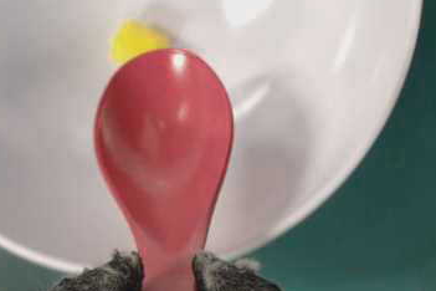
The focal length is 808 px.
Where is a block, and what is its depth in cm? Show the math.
Location: (139, 40)
Edge pixels: (111, 48), (159, 30)
Apparent size = sqrt((159 - 111)^2 + (48 - 30)^2) = 51 px
Physical size ≈ 1.6 cm
Depth = focal length * physical size / apparent size = 808 * 1.6 / 51 = 25.3 cm
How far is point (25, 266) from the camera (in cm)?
29.3
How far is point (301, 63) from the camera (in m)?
0.237
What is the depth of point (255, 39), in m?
0.253
